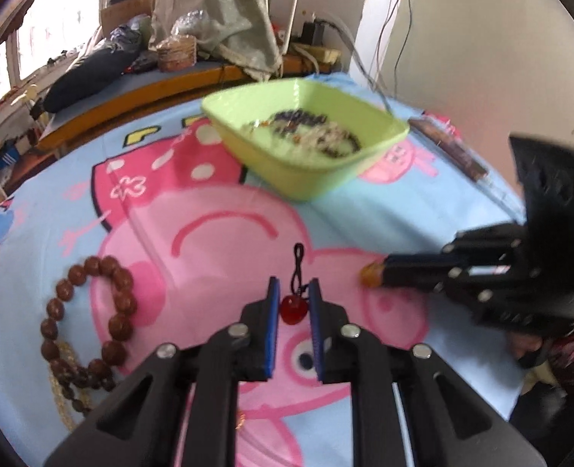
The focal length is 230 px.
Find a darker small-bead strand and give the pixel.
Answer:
(78, 405)

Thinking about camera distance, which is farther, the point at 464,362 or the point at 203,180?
the point at 203,180

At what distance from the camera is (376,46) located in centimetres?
43.1

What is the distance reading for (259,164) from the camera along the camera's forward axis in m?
0.18

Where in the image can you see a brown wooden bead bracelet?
(92, 318)

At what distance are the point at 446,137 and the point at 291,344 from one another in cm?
42.1

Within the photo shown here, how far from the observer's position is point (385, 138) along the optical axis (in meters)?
0.23

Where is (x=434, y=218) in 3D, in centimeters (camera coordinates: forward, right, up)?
(20.0, 14.6, 1.5)

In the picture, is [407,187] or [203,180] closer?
[203,180]

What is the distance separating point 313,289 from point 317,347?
36 mm

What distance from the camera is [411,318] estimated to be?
13.8 cm

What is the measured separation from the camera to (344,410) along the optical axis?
10.1cm

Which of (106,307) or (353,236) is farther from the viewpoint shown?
(353,236)

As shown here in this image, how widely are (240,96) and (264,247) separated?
0.587 ft

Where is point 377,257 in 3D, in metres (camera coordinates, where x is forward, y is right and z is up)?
(0.166, 0.068, -0.018)

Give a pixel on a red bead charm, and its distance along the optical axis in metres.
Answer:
(294,314), 0.112 metres

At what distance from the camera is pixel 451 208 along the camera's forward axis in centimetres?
21.4

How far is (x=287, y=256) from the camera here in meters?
0.16

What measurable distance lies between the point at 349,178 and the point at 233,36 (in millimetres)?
383

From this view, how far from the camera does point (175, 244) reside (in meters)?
0.15
